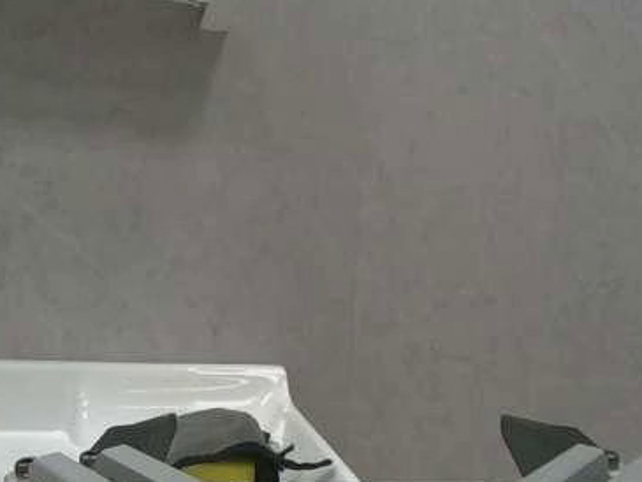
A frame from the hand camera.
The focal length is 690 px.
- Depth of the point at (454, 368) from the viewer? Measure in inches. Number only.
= 32.9
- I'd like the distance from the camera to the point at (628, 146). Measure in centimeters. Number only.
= 89.5
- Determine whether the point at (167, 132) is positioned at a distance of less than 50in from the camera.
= yes
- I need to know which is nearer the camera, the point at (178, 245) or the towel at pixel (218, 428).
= towel at pixel (218, 428)
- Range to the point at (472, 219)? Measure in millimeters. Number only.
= 837
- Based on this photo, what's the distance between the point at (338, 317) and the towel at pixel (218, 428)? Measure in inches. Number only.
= 10.6
